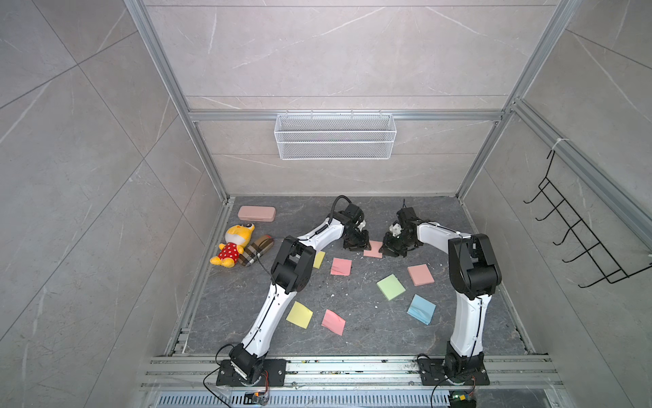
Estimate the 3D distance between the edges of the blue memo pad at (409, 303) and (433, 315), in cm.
8.6
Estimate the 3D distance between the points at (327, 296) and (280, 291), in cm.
30.2
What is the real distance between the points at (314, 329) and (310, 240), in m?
0.357
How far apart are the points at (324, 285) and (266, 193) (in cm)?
59.1
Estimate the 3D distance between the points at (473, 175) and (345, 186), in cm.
60.1
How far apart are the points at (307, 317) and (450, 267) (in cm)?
50.6
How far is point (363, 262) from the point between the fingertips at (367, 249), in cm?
5.8
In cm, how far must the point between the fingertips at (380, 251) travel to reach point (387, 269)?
7.8
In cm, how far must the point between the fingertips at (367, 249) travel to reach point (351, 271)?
12.0
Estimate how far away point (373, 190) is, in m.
1.256
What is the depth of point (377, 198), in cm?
123.5
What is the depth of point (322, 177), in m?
1.172
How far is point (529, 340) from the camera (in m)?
0.859
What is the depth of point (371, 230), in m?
1.094
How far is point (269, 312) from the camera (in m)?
0.650
